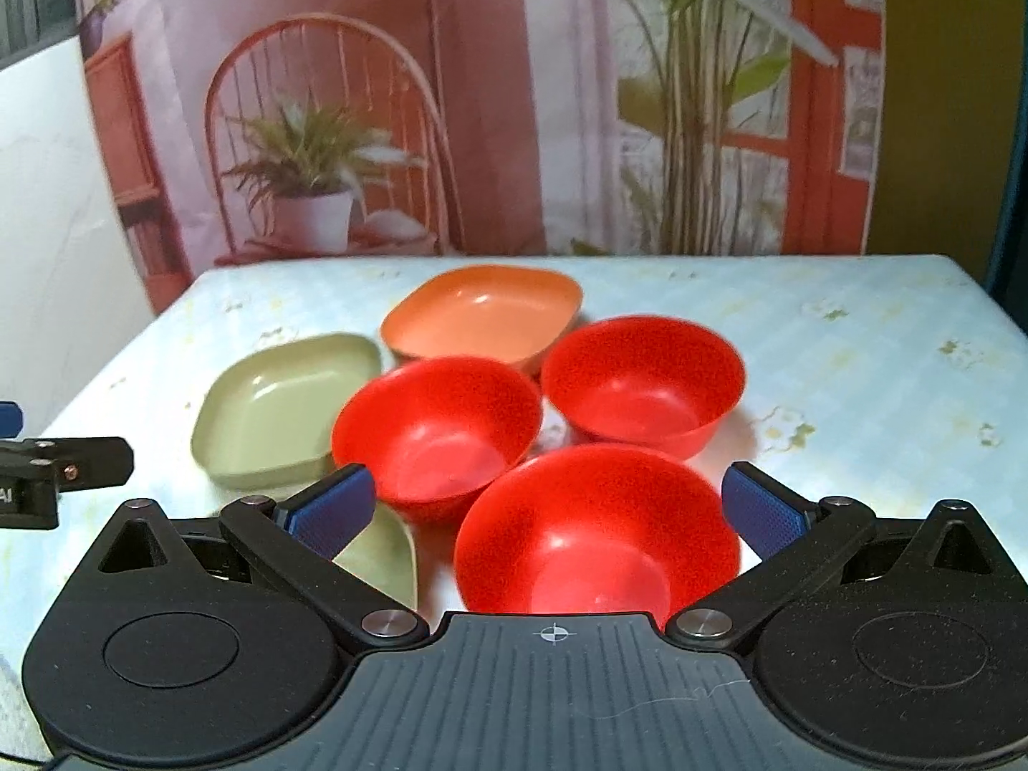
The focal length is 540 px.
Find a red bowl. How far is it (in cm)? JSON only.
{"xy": [650, 381], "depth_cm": 34.0}
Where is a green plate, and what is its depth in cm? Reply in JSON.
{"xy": [264, 420], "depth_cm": 35.2}
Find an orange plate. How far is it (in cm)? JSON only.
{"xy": [503, 313], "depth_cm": 44.7}
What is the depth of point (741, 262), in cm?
52.5
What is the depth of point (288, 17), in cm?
52.9
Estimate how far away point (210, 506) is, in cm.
28.7
